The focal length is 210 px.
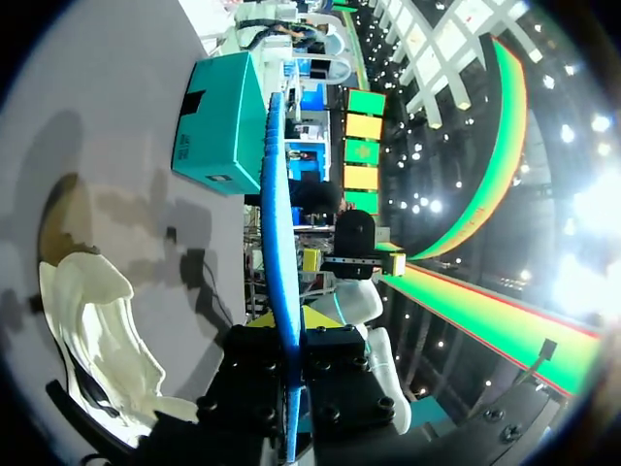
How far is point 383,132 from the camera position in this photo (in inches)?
261.79

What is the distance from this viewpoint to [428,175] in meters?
4.958

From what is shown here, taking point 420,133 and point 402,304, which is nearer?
point 420,133

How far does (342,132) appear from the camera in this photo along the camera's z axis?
6.618 m

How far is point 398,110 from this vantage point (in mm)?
5742

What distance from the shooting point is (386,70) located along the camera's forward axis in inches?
215.00

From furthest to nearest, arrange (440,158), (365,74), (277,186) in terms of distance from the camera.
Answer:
(365,74) → (440,158) → (277,186)

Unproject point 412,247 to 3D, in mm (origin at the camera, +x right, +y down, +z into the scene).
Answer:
(3280, 475, 5470)

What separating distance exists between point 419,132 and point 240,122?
21.052ft

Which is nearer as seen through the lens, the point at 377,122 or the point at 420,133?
the point at 420,133

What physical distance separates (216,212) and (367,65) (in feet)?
27.632

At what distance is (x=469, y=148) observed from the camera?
3.434 metres

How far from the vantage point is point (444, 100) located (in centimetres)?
377.9

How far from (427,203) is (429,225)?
2.142ft

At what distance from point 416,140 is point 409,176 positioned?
1.212 m

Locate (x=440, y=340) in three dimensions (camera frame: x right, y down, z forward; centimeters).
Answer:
(372.8, 295.9, 404.6)

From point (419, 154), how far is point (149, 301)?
6.755 m

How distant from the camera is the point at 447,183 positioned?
4.265 m

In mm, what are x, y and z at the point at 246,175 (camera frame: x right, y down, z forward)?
(-126, -127, 443)

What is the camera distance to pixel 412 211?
5.602 m

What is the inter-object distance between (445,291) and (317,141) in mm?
6059

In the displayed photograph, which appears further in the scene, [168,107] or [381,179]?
[381,179]

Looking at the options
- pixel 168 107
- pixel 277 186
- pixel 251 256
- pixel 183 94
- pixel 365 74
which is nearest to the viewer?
pixel 277 186
